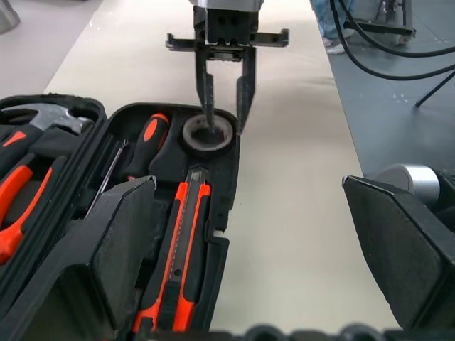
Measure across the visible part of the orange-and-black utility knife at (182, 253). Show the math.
Physical size: about 3.4 cm
Edge pixels: (161, 247), (204, 261)
Size in pixels = sqrt((204 - 161)^2 + (261 - 247)^2) = 45 px
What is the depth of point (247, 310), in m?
0.20
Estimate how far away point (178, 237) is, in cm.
21.5
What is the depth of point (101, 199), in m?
0.08
